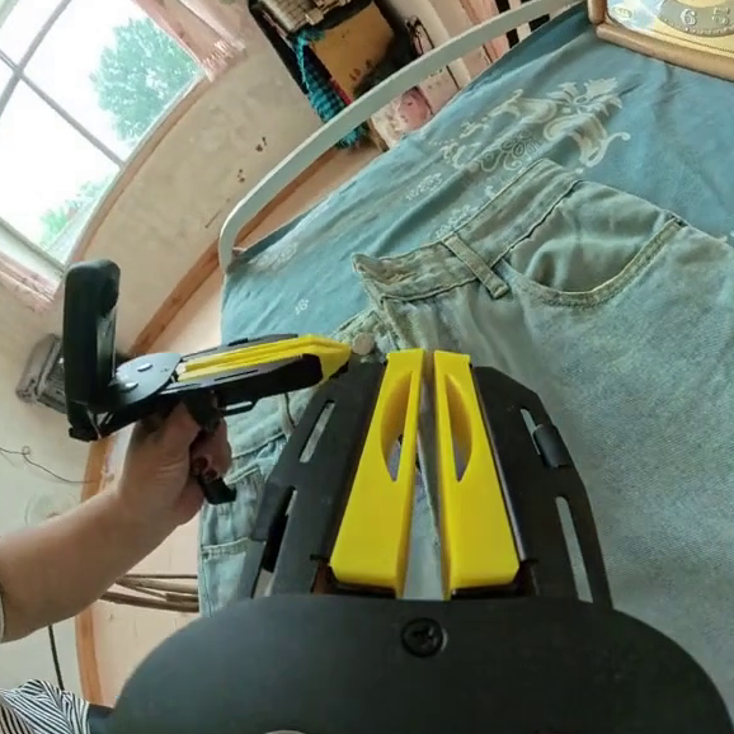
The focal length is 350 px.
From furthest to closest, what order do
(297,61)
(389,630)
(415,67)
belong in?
(297,61)
(415,67)
(389,630)

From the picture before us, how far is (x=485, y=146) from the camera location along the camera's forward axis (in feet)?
1.314

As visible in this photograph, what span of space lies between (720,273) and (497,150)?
0.314 meters

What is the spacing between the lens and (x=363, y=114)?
508mm

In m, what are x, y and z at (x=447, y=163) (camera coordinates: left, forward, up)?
(-0.103, 0.433, 0.281)

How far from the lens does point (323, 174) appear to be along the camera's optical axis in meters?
2.267

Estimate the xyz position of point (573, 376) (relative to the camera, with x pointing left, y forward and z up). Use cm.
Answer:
(-13.6, 20.9, -0.7)

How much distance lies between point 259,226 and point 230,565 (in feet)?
8.815

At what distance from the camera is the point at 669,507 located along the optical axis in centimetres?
14.3

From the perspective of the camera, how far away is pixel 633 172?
0.252 m

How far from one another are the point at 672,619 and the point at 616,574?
0.148 ft

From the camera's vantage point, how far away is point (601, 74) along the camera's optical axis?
1.071 feet

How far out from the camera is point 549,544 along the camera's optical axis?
0.058m

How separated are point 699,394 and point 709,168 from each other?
242 millimetres

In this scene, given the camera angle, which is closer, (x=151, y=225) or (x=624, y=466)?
(x=624, y=466)

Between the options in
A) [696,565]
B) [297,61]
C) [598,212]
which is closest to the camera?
[696,565]

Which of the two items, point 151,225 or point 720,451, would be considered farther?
point 151,225

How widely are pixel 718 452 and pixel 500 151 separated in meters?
0.402

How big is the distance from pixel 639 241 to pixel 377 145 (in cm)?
214.2

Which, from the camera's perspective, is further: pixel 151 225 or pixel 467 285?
pixel 151 225

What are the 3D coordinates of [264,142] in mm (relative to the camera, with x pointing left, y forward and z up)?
(787, 2233, 1585)

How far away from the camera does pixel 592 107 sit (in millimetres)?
313

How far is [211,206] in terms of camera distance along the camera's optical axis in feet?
8.223
